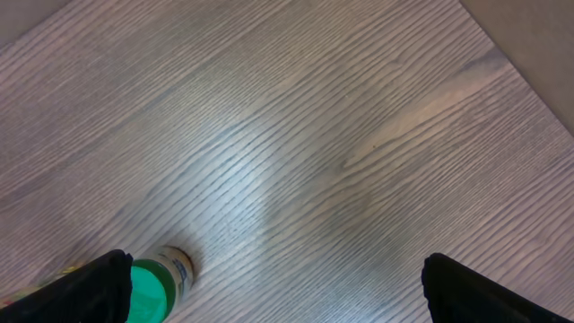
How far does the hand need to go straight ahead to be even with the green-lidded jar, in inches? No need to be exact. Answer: ~5 inches
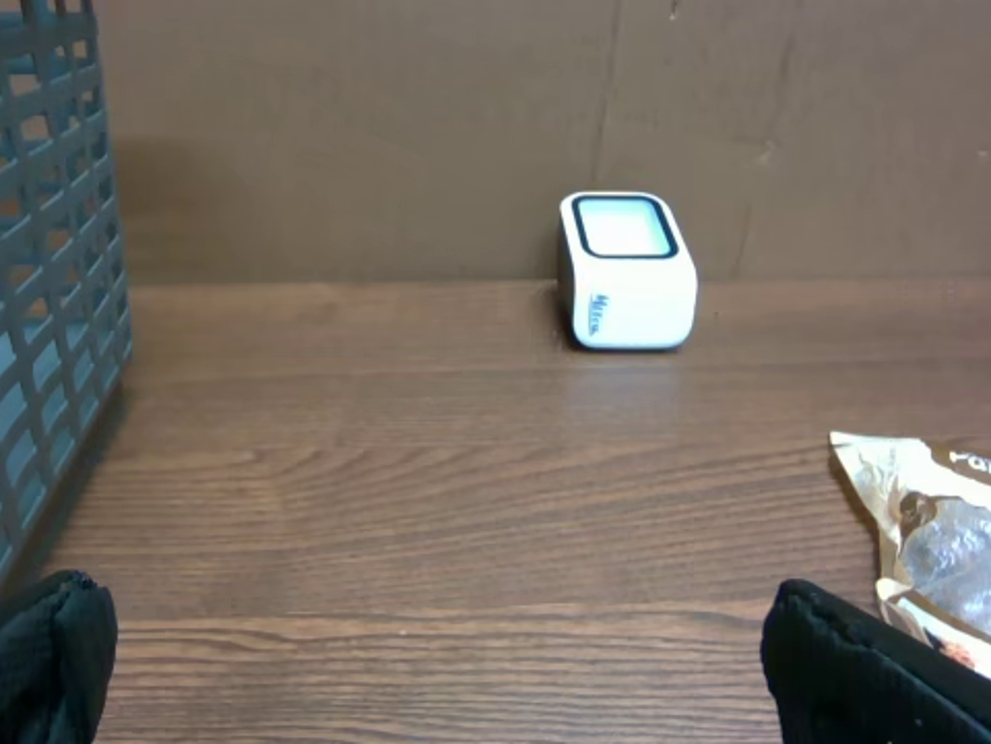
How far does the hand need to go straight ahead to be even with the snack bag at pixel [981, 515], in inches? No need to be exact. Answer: ~6 inches
